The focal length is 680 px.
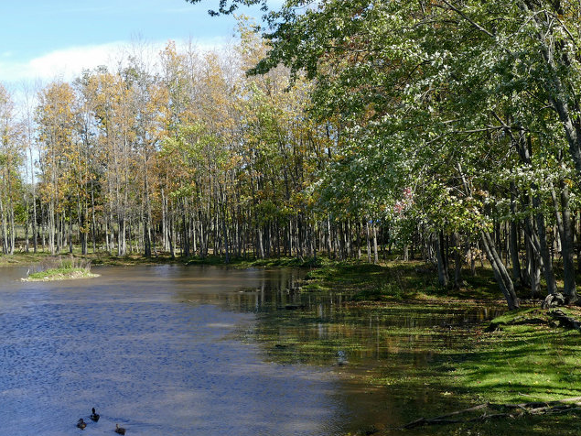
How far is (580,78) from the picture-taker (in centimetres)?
1336

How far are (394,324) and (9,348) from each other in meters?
13.1

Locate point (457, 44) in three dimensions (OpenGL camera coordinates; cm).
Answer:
(457, 473, -1811)

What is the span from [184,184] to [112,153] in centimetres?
1142

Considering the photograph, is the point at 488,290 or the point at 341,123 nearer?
the point at 341,123

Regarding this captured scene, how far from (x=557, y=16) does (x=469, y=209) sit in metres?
6.15

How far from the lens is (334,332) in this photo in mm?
23078

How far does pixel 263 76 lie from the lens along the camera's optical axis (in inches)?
2132

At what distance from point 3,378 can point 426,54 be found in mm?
13627

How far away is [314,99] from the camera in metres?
19.0

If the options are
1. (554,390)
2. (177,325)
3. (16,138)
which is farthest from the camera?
(16,138)

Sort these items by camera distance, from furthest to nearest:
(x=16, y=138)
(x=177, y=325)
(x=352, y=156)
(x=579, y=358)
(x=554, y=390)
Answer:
1. (x=16, y=138)
2. (x=177, y=325)
3. (x=352, y=156)
4. (x=579, y=358)
5. (x=554, y=390)

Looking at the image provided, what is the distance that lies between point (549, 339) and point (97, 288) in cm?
3157

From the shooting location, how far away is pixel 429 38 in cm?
1832

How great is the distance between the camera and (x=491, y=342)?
19.2 meters

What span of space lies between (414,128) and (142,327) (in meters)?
15.0

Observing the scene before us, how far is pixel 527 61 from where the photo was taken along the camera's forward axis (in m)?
13.4

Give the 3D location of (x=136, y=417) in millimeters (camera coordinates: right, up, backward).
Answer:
(-3080, -3994, -13978)

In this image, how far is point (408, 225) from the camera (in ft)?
73.2

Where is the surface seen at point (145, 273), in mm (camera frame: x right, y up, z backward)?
(-11450, -4358, -54691)

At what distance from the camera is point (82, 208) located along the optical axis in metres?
74.9

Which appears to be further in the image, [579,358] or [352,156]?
[352,156]

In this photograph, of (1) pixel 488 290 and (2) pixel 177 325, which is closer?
(2) pixel 177 325
